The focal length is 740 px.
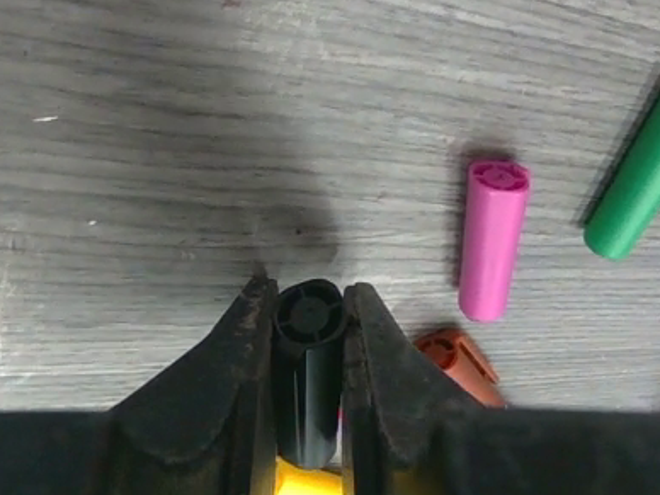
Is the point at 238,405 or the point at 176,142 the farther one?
the point at 176,142

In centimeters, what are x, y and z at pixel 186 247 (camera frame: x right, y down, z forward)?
(-2.6, 0.0, 13.4)

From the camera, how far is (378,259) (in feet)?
0.509

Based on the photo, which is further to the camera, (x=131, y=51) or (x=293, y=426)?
(x=293, y=426)

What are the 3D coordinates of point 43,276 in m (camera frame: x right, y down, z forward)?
(-0.050, 0.005, 0.127)

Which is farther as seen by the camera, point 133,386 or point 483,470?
point 133,386

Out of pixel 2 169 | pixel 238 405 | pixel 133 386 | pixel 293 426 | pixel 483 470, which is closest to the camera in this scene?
pixel 483 470

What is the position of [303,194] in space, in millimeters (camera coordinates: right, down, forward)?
(-5, -10, 135)

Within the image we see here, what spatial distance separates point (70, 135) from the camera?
0.110m

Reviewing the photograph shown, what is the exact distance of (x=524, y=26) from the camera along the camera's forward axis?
0.414ft

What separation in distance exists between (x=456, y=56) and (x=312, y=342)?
55 millimetres

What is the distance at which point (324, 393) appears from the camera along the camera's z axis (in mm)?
129

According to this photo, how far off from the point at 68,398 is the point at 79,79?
0.075m

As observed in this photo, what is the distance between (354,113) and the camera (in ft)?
0.414

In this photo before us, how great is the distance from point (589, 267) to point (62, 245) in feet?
0.418

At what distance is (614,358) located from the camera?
0.744 feet

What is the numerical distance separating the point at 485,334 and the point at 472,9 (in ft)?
0.313

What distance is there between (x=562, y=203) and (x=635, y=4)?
0.048m

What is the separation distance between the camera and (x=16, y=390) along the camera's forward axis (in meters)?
0.144

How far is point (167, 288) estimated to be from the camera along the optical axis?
0.139 metres

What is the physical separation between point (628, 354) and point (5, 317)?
180 mm

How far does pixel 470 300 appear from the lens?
163 millimetres

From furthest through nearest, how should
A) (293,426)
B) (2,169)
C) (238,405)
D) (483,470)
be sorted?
(293,426) > (2,169) > (238,405) > (483,470)
